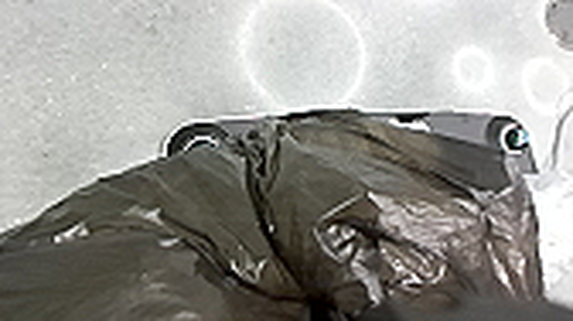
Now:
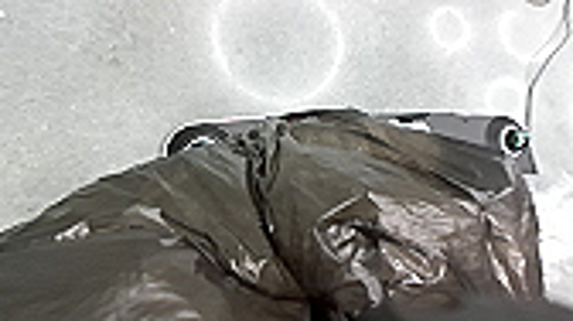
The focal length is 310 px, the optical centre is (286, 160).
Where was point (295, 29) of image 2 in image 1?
[328, 29]
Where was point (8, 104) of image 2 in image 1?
[45, 52]
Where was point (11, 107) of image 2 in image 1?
[48, 56]
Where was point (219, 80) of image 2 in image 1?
[248, 65]
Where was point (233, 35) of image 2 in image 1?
[268, 25]
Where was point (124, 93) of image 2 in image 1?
[155, 62]
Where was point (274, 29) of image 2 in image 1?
[309, 25]
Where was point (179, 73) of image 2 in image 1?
[210, 52]
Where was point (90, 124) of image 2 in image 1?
[118, 85]
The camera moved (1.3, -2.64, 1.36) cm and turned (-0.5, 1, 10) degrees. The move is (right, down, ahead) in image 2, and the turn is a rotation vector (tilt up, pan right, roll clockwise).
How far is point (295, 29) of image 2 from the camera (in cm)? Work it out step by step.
In image 1: (328, 29)
Lens distortion: small
Corrected for the turn = (328, 29) rotated by (0.5, -1, -10) degrees = (299, 21)
Parallax in y = 21 - 29 = -8 px, too small to triangulate
Depth ≈ 81.7 cm
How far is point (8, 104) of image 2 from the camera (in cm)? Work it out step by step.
In image 1: (45, 52)
Lens distortion: small
Corrected for the turn = (45, 52) rotated by (0.5, -1, -10) degrees = (20, 92)
Parallax in x = 20 - 8 = 12 px
Pixels from centre = 20 - 286 = -266 px
Depth = (focal length * move right - pixels from centre * move ahead) / parallax = (310 * 1.3 - (-266) * 1.36) / 12 = (403 - (-361.76)) / 12 = 764.76 / 12 = 63.7 cm
